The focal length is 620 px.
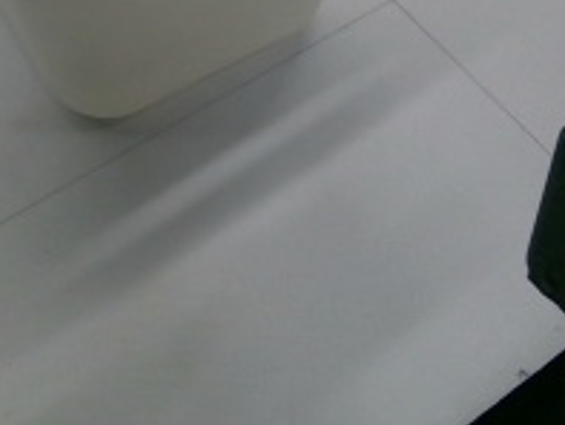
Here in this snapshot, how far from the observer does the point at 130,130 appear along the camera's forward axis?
0.175 metres

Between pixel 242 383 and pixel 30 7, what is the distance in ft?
0.325

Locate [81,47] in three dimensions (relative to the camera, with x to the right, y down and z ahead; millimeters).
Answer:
(-45, -37, 135)

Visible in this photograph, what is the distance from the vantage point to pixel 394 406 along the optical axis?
15.5 centimetres

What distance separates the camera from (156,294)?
0.157 metres

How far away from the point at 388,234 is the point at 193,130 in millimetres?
61

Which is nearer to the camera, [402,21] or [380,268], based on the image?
[380,268]

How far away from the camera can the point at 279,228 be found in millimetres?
169

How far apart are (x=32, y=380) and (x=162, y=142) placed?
73 millimetres

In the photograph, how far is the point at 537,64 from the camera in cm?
20.1

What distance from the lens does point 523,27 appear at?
0.206 meters

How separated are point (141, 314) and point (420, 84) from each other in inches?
4.18

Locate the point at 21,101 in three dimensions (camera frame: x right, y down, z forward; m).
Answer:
(-0.077, -0.033, 0.175)

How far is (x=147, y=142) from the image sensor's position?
17.5 centimetres

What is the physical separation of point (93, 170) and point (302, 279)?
65mm

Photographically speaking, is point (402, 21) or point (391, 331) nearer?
point (391, 331)

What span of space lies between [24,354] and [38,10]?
0.082 metres

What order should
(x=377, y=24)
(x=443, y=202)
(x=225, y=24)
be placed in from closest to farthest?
(x=225, y=24) < (x=443, y=202) < (x=377, y=24)

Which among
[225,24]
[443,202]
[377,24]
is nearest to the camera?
[225,24]

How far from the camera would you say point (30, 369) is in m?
0.146

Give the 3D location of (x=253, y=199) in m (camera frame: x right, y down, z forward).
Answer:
(-0.008, -0.004, 0.171)

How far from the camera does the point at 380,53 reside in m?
0.196
